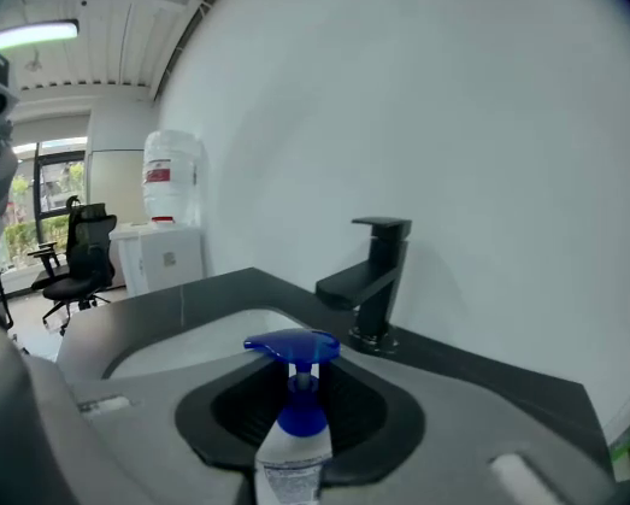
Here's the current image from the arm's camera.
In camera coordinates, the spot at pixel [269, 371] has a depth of 3 in.
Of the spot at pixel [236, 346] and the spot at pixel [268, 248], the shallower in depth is the spot at pixel [236, 346].
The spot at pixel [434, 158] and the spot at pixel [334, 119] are 8 in apart.
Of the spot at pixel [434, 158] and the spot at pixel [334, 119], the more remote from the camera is the spot at pixel [334, 119].
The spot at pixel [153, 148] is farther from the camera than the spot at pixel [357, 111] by 12 in.
